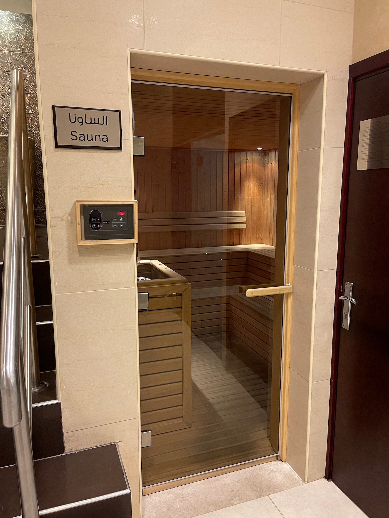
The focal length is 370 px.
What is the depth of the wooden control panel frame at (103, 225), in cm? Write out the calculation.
Opposite edges: (76, 222), (137, 222)
Physical span ≈ 24.2 cm
Apparent span = 137 − 76 = 61 px
Depth = focal length × physical span ÷ apparent span = 370 × 24.2 ÷ 61 = 146.8 cm
